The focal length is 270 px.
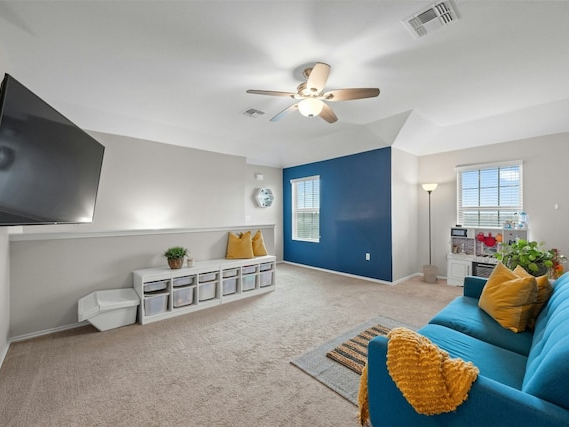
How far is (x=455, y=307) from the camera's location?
2.31m

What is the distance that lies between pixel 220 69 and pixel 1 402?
10.2 feet

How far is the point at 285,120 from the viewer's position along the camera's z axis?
4294 millimetres

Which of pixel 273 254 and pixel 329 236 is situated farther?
pixel 329 236

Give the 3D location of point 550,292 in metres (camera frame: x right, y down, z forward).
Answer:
(1.95, 0.58, 2.00)

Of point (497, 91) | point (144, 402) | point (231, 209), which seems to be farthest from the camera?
point (231, 209)

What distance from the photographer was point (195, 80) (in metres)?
2.94

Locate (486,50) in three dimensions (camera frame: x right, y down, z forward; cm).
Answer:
(177, -143, 239)

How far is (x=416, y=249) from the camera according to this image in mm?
5433

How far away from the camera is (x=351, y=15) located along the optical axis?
1975 millimetres

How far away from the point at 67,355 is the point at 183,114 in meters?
3.10

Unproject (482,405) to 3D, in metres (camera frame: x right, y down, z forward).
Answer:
(0.76, 0.74, 1.05)

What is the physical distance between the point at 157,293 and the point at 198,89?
248 centimetres

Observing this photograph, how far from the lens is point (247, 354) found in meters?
2.44

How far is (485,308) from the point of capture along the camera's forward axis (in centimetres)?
216

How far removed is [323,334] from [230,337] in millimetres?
956

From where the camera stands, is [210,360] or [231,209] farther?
[231,209]

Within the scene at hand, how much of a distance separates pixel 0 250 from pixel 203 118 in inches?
108

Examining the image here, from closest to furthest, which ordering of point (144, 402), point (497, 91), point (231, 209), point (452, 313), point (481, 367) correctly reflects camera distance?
point (481, 367) < point (144, 402) < point (452, 313) < point (497, 91) < point (231, 209)

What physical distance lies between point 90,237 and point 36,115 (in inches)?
69.3

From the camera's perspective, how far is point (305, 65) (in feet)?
8.55

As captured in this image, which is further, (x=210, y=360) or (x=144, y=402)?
(x=210, y=360)

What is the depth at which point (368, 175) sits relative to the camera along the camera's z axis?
5.08 meters
